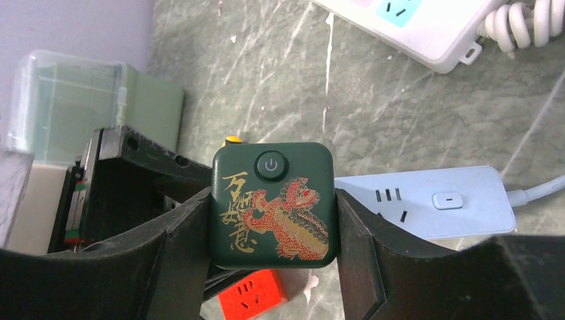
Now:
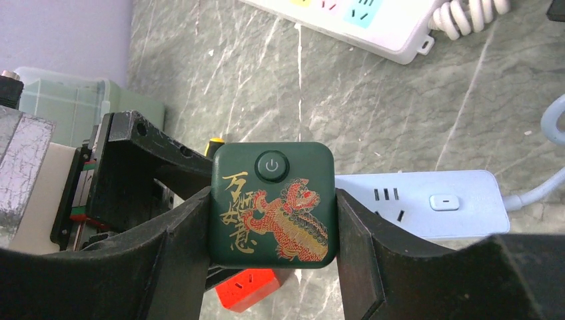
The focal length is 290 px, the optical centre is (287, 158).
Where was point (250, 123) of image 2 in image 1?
[269, 124]
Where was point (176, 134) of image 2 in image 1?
[194, 122]
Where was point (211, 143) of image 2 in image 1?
[227, 141]
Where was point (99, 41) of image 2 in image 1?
[121, 13]
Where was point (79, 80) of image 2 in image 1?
[96, 64]
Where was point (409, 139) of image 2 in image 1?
hidden
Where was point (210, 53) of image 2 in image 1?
[233, 39]
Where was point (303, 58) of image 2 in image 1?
[332, 60]
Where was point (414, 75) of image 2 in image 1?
[462, 100]
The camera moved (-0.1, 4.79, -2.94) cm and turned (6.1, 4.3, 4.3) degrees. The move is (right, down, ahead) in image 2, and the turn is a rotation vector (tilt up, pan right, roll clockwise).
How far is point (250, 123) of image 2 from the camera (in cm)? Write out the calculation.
In image 1: (269, 124)
Lens distortion: small
Corrected for the turn = (269, 124) rotated by (-6.1, -4.3, -4.3) degrees = (246, 157)
Shift in y = 157 - 123 = 34 px
Pixels from centre = 157 - 158 = -1 px
Depth = (focal length * move down - pixels from centre * move ahead) / shift = (290 * 4.79 - (-1) * (-2.94)) / 34 = (1389.1 - 2.94) / 34 = 1386.16 / 34 = 40.8 cm
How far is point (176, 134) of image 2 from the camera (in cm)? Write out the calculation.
In image 1: (194, 122)
Lens distortion: small
Corrected for the turn = (194, 122) rotated by (-6.1, -4.3, -4.3) degrees = (169, 161)
Shift in y = 161 - 134 = 27 px
Pixels from centre = 161 - 158 = 3 px
Depth = (focal length * move down - pixels from centre * move ahead) / shift = (290 * 4.79 - 3 * (-2.94)) / 27 = (1389.1 - (-8.82)) / 27 = 1397.92 / 27 = 51.8 cm
